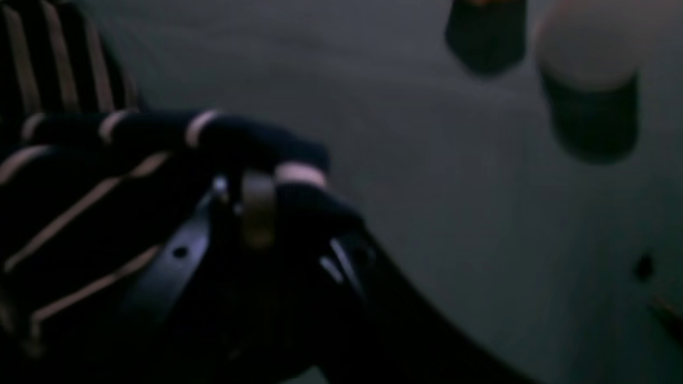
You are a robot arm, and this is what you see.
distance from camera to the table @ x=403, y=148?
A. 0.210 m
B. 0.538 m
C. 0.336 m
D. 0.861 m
C. 0.336 m
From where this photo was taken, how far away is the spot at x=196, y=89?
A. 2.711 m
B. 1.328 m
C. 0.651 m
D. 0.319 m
D. 0.319 m
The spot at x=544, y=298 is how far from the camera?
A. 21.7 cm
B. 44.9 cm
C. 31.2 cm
C. 31.2 cm
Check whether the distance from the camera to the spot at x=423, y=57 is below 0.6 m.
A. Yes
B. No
A. Yes
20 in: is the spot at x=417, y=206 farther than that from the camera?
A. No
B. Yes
A. No
